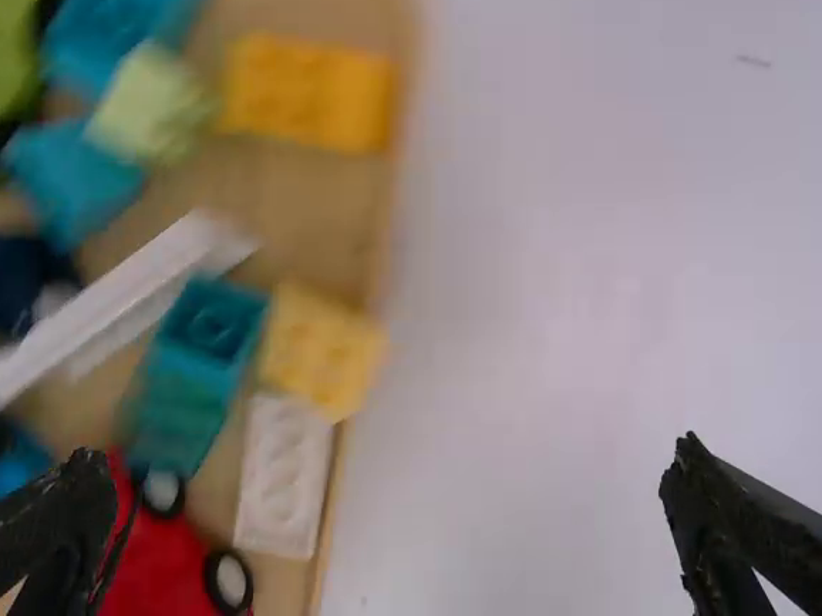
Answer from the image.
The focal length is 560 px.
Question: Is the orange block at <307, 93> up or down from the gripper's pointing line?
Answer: Up

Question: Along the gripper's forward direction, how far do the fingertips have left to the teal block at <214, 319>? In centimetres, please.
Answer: 10.7 cm

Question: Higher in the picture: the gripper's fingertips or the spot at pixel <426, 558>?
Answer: The gripper's fingertips

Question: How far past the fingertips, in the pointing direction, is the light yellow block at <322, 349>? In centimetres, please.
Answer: 9.3 cm

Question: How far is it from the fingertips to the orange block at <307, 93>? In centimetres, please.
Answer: 13.9 cm

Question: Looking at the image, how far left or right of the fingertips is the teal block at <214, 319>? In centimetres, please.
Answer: Left by 6.1 cm

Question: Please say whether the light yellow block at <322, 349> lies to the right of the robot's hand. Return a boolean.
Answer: False

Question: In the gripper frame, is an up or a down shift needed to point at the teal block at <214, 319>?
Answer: Down

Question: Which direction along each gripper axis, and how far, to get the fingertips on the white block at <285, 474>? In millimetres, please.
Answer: Left by 37 mm, then down by 92 mm, then forward by 92 mm

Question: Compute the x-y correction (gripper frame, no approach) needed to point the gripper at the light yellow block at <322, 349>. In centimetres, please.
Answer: Left by 2.0 cm, then down by 3.4 cm

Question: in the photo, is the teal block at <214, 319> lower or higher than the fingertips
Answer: Higher

